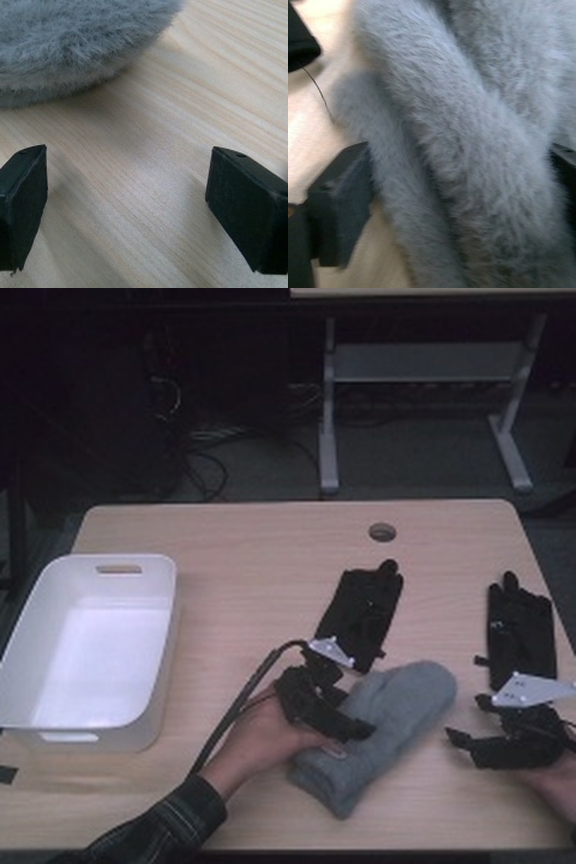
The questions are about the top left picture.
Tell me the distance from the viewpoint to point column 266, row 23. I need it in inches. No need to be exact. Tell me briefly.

The distance between the lens and point column 266, row 23 is 7 in.

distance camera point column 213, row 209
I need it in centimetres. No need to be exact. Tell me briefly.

The z-distance from the camera to point column 213, row 209 is 11 cm.

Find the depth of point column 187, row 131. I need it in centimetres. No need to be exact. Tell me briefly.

Looking through the camera, point column 187, row 131 is about 13 cm away.

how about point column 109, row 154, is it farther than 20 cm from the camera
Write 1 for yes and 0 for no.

0

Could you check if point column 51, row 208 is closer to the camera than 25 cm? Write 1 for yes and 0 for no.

1

